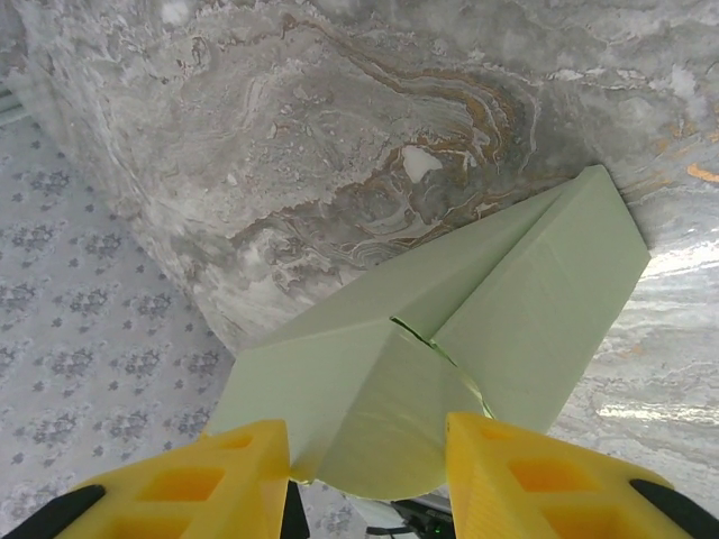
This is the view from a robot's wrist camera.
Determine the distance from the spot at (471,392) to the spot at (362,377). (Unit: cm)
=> My estimate is 2.9 cm.
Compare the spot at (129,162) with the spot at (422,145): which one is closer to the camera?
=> Looks like the spot at (422,145).
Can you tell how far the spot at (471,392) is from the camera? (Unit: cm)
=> Depth: 10.9 cm.
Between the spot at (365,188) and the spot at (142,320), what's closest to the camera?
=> The spot at (365,188) is in front.
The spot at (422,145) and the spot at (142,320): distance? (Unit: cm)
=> Best guess: 58.9 cm.
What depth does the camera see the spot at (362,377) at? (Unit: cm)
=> Close to 10.1 cm.
